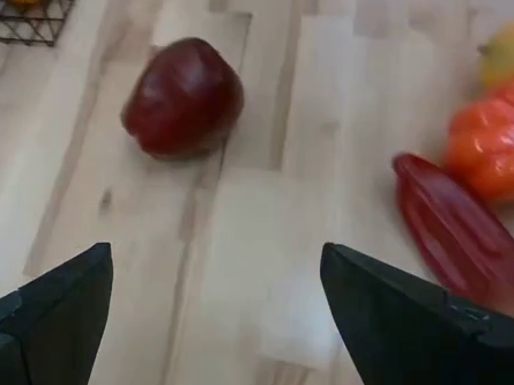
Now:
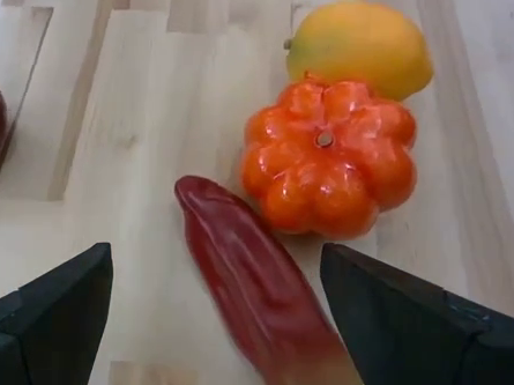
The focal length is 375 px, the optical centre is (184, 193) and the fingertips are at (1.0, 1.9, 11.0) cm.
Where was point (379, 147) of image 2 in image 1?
out of view
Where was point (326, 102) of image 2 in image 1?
out of view
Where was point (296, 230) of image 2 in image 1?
[509, 198]
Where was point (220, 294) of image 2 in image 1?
[426, 246]
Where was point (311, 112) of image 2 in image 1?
out of view
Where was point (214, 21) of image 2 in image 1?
[396, 26]
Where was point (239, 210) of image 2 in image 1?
[452, 181]
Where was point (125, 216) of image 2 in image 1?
[334, 185]
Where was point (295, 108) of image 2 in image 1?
[512, 101]
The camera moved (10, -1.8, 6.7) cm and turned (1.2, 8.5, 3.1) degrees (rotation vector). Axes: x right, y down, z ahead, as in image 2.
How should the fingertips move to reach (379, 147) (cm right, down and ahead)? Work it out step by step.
Match in image 1: out of view, so can't triangulate
Depth by eye ≈ 15.2 cm
Right of the camera = (x - centre x) · depth / focal length = (379 - 184) · 15.2 / 375 = 7.9 cm
Down from the camera = (y - centre y) · depth / focal length = (147 - 193) · 15.2 / 375 = -1.9 cm
From the fingertips = (right, down, depth) - fingertips = (7.9, -1.9, 15.2) - (1.0, 1.9, 11.0) = (6.9, -3.8, 4.2) cm
If I closed now, would that point be between the fingertips? no
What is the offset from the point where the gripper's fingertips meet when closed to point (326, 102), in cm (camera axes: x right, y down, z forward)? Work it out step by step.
Match in image 1: out of view, so can't triangulate
Depth by eye ≈ 16.4 cm
Right of the camera = (x - centre x) · depth / focal length = (326 - 184) · 16.4 / 375 = 6.2 cm
Down from the camera = (y - centre y) · depth / focal length = (102 - 193) · 16.4 / 375 = -4.0 cm
From the fingertips = (right, down, depth) - fingertips = (6.2, -4.0, 16.4) - (1.0, 1.9, 11.0) = (5.2, -5.9, 5.4) cm
If I closed now, would that point be between the fingertips? no
